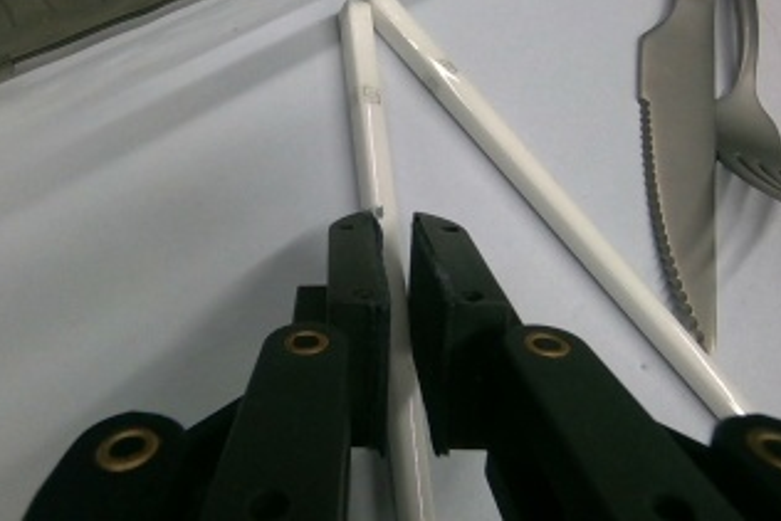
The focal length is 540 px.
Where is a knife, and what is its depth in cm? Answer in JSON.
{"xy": [678, 144], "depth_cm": 14.4}
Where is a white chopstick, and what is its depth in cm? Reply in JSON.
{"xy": [455, 95], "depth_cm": 14.1}
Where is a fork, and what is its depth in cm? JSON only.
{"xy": [752, 154], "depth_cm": 14.6}
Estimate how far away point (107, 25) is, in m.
0.129
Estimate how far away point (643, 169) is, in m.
0.142
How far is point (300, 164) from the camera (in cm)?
12.7
